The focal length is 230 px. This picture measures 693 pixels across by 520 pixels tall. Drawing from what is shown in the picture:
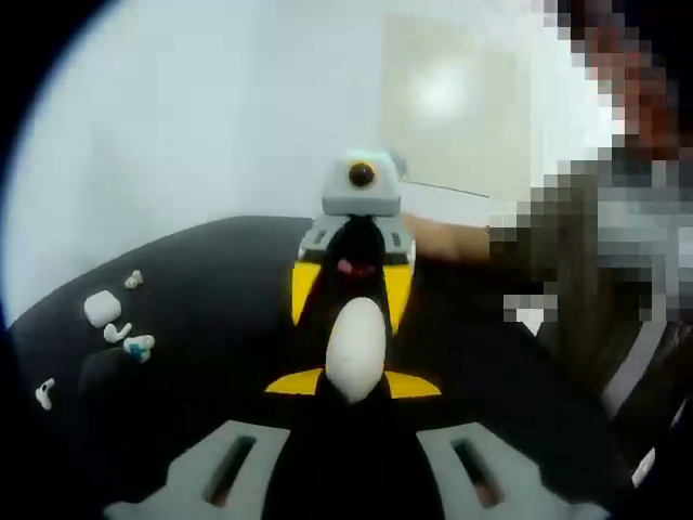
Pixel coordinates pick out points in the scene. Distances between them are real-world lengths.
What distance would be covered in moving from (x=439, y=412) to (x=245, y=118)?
92.6 centimetres

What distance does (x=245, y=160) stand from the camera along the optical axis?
2.322 ft

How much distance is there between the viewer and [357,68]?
0.561 metres

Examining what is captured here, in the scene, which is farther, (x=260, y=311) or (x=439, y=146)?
(x=439, y=146)

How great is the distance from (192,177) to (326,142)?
0.439 meters

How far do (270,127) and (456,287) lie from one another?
2.516ft

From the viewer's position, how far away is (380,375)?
0.097 meters

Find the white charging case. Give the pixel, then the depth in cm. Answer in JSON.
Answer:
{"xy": [354, 349], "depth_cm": 9.6}

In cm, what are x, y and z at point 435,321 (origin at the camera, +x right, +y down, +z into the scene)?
(7.3, 5.0, 19.1)

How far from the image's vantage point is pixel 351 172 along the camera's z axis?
19.0 cm

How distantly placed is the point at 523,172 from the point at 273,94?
37.63 inches

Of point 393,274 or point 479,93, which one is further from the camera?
point 479,93

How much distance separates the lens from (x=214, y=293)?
207mm

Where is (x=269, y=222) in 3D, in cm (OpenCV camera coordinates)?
(-24.7, -12.4, 63.2)

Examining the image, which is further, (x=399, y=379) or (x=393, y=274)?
(x=393, y=274)

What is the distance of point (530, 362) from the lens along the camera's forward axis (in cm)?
12.8

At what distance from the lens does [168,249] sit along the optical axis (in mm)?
337

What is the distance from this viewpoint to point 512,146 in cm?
60.4
